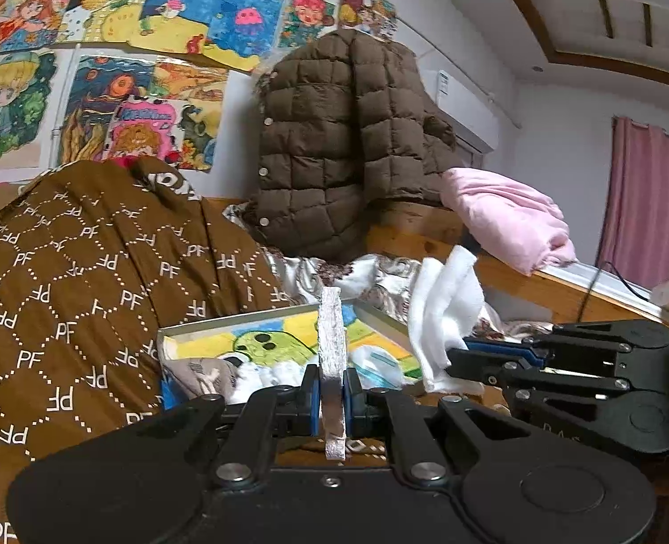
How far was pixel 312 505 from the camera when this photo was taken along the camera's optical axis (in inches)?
1.92

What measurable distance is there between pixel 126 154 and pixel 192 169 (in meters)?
0.236

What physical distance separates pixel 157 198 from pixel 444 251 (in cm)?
60.1

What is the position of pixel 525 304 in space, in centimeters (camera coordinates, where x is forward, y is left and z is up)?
(54.0, -35.2, -5.5)

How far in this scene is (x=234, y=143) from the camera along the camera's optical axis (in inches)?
41.73

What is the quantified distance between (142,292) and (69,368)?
185 millimetres

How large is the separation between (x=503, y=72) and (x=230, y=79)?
242.5cm

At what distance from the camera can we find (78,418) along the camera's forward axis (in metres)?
0.234

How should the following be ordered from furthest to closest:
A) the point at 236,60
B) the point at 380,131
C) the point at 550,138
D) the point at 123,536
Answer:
the point at 550,138 > the point at 236,60 > the point at 380,131 > the point at 123,536

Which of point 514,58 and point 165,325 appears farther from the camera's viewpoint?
point 514,58

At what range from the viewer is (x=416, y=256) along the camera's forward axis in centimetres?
71.7

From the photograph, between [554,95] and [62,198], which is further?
[554,95]

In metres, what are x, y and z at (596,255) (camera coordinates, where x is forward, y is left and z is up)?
(2.183, -2.230, 0.190)

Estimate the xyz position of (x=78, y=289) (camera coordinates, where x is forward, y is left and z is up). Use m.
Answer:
(0.354, 0.348, -0.017)

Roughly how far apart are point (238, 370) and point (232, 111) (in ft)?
3.196

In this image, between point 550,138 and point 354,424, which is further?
point 550,138

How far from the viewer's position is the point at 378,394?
0.326 ft

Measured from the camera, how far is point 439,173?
2.877 ft

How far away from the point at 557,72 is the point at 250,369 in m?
3.264

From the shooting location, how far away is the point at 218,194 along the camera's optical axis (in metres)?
1.074

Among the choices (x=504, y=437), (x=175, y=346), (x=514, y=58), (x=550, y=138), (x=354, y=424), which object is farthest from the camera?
(x=550, y=138)

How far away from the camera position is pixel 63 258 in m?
0.371

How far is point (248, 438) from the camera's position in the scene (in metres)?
0.068
